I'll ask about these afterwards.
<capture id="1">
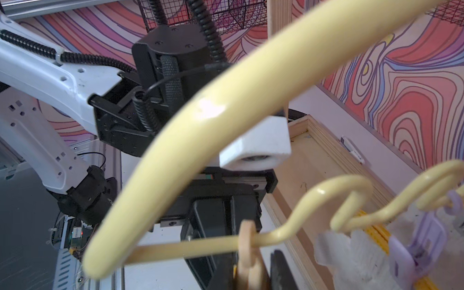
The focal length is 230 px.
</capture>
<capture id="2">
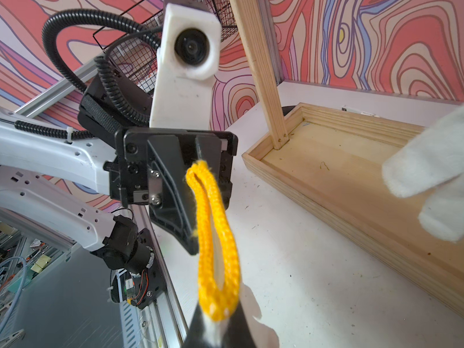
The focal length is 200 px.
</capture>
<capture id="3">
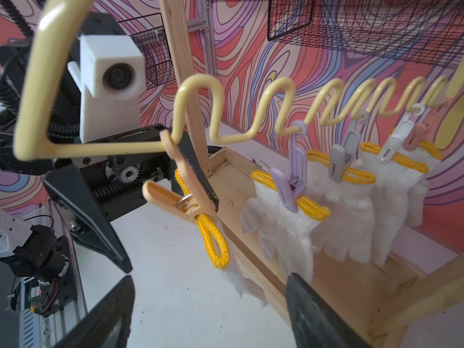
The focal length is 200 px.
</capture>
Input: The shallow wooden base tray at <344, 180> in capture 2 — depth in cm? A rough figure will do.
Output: The depth at the shallow wooden base tray at <344, 180> in capture 2 is 43 cm.
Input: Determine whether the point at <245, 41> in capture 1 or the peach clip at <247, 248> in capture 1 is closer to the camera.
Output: Comparing how far the point at <245, 41> in capture 1 and the peach clip at <247, 248> in capture 1 are from the camera, the nearer is the peach clip at <247, 248> in capture 1.
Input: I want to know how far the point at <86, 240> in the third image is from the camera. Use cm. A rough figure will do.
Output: By my estimate, the point at <86, 240> in the third image is 13 cm from the camera.
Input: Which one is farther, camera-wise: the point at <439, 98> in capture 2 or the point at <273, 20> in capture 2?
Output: Comparing how far the point at <439, 98> in capture 2 and the point at <273, 20> in capture 2 are from the camera, the farther is the point at <273, 20> in capture 2.
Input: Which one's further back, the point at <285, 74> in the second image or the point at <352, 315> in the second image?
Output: Of the point at <285, 74> in the second image and the point at <352, 315> in the second image, the one with the larger depth is the point at <285, 74> in the second image.
